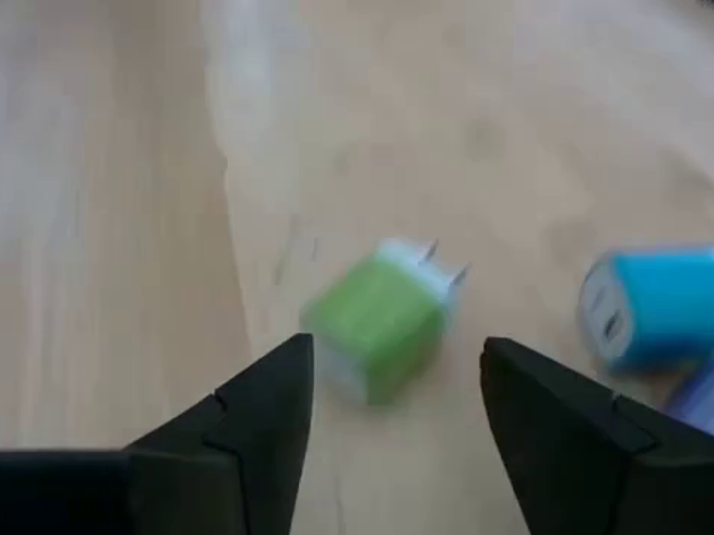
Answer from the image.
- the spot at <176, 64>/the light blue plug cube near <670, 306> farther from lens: The spot at <176, 64>.
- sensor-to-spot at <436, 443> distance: 5.0 inches.
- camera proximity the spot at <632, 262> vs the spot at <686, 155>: The spot at <632, 262>.
